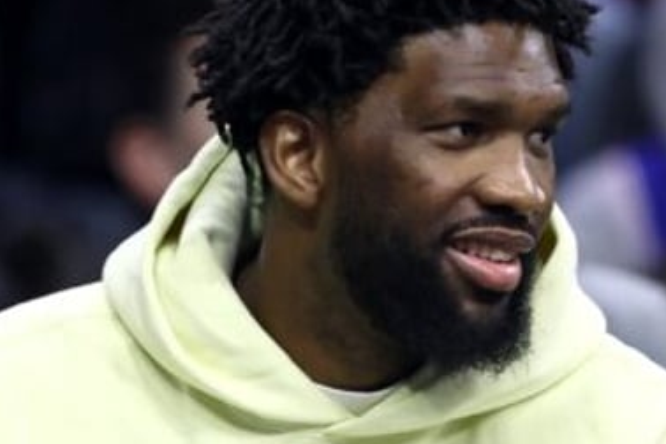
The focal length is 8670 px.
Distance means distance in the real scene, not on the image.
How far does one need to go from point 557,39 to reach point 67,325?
719 millimetres

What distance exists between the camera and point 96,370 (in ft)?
32.4

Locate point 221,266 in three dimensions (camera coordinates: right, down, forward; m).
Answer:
(-0.13, 0.05, 9.88)

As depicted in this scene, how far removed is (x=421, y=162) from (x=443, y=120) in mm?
60

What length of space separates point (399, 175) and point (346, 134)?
10cm

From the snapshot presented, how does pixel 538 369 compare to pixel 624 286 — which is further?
pixel 624 286

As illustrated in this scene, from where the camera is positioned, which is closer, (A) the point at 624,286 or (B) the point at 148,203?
(A) the point at 624,286

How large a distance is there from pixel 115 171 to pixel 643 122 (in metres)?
1.28

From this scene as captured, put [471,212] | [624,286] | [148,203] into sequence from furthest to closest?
[148,203]
[624,286]
[471,212]

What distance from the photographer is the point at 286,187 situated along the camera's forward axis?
976 cm

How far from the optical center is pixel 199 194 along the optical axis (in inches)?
397

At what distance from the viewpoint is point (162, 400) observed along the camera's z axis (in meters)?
9.82

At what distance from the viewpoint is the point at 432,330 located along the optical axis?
31.1 feet

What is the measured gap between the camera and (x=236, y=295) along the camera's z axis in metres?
9.84

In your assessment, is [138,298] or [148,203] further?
[148,203]

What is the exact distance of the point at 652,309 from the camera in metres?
12.0

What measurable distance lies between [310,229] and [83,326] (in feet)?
1.14

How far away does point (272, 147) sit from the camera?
9782 mm

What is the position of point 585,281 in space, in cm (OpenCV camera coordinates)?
(35, 8, 1218)

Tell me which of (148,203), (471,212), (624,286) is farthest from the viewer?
(148,203)

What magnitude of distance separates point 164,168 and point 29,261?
2017 mm

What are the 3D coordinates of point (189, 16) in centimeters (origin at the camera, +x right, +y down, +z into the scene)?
(-25, -36, 1531)

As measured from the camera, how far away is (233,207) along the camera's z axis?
1004 cm
